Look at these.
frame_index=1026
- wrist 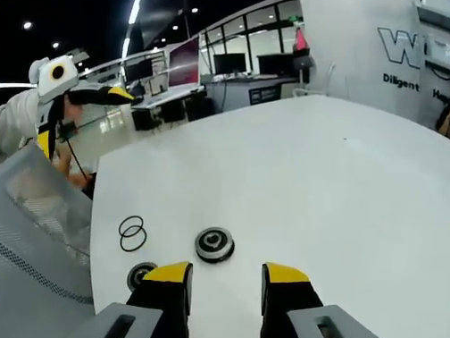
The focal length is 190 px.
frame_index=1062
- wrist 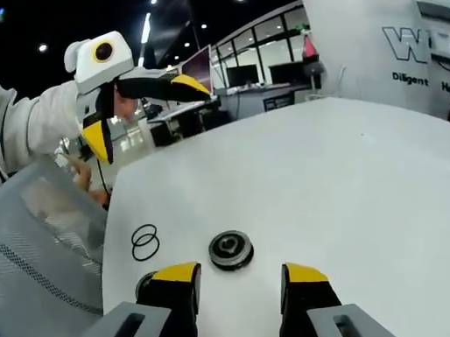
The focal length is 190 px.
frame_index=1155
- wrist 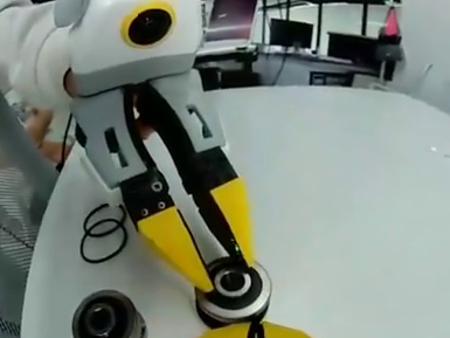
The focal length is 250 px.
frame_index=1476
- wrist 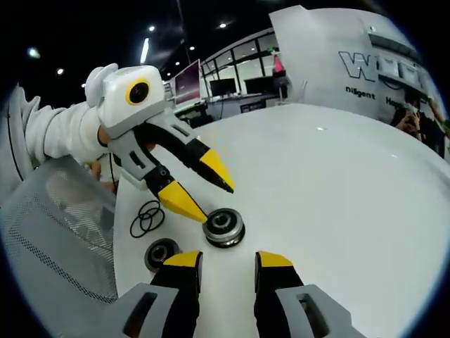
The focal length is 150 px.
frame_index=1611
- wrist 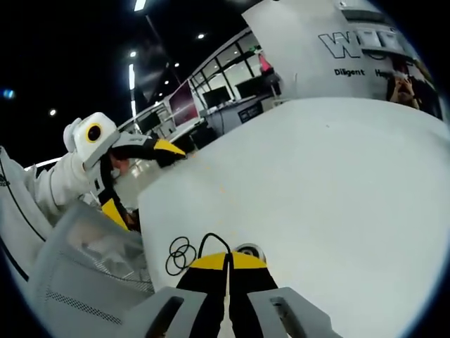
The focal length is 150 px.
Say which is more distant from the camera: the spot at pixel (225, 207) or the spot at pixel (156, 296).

spot at pixel (225, 207)

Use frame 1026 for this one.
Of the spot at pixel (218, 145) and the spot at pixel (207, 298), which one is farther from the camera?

spot at pixel (218, 145)

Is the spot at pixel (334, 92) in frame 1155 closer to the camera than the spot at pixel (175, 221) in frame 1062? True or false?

false

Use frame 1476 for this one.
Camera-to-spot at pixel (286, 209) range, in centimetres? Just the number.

16.5

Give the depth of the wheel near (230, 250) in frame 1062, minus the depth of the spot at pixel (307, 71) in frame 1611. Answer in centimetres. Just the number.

-124.5

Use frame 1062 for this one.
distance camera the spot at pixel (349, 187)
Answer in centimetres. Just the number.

21.7

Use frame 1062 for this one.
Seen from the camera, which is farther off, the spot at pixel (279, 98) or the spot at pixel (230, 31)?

spot at pixel (230, 31)

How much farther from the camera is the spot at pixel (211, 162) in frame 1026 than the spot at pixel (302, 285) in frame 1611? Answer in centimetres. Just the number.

27.8

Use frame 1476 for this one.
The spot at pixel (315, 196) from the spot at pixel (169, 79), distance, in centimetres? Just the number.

575.8

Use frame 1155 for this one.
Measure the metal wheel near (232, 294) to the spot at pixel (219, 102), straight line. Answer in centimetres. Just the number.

45.3

